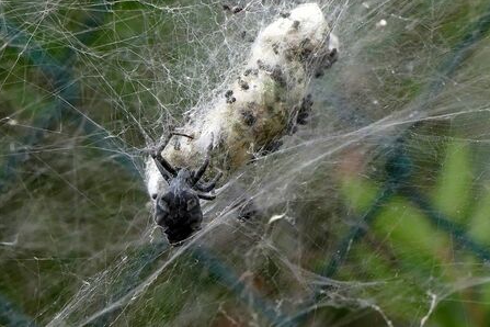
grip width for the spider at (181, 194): 0.012 metres.
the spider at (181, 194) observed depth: 0.232 metres.
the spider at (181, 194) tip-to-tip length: 0.022 metres.
